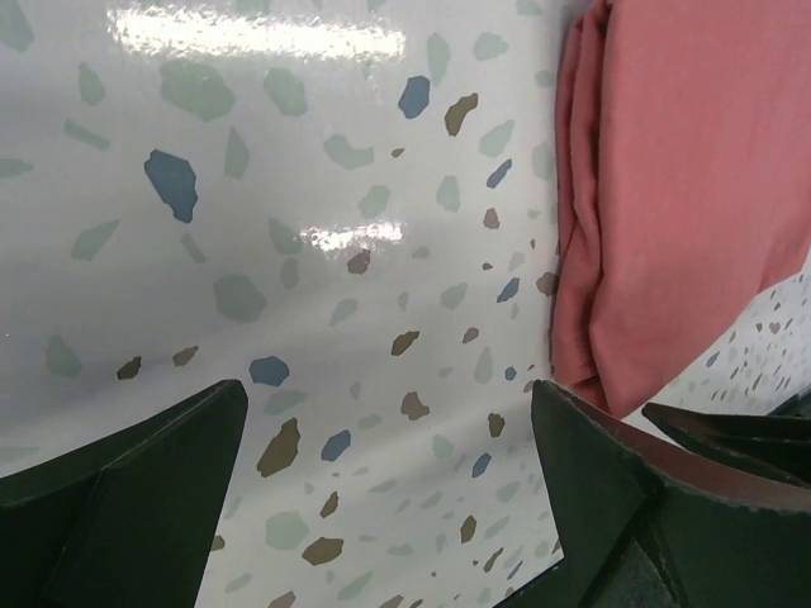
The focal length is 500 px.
how much further forward from the jaw tips to the pink cloth @ (686,94)
A: 15.8 inches B: 9.7 inches C: 5.9 inches D: 3.6 inches
Answer: C: 5.9 inches
To center the gripper on the pink cloth @ (686,94), go left or right?
A: right B: left
Answer: A: right
